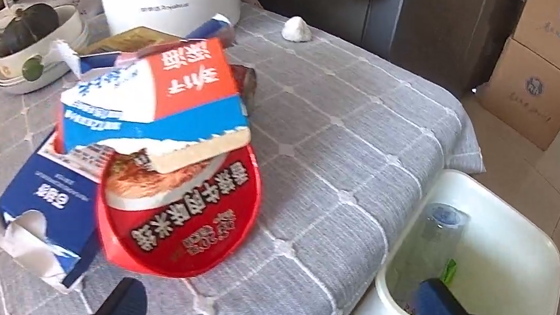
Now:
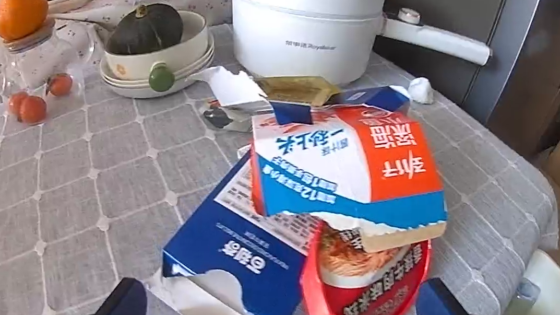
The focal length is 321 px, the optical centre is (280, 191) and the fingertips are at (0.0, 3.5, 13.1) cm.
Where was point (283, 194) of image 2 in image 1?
[77, 131]
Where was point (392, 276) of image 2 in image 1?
[199, 197]
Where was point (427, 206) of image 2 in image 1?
[219, 113]
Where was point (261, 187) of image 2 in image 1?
[62, 130]
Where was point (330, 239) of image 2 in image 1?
[121, 165]
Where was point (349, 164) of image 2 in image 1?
[136, 91]
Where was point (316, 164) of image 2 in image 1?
[107, 98]
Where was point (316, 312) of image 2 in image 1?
[107, 238]
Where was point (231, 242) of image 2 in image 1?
[44, 185]
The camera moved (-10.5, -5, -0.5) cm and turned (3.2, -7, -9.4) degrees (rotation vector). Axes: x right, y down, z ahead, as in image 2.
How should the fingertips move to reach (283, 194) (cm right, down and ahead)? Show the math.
Match in image 1: (77, 131)
Lens distortion: too large to triangulate
Depth ≈ 20.0 cm
Right of the camera = (x - centre x) · depth / focal length = (283 - 280) · 20.0 / 321 = 0.2 cm
Down from the camera = (y - centre y) · depth / focal length = (194 - 191) · 20.0 / 321 = 0.2 cm
Offset = (right, down, depth) - fingertips = (0.2, 0.2, 20.0) - (0.0, 3.5, 13.1) = (0.2, -3.3, 6.9) cm
Would closing now pinch that exact spot? no
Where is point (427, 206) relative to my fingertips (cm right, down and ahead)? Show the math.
Match in image 1: (219, 113)
Lens distortion: too large to triangulate
Depth ≈ 19.9 cm
Right of the camera ≈ 9.8 cm
Down from the camera ≈ 1.0 cm
Offset = (right, down, depth) - fingertips = (9.8, 1.0, 19.9) - (0.0, 3.5, 13.1) = (9.8, -2.5, 6.8) cm
Would closing now pinch that exact spot? no
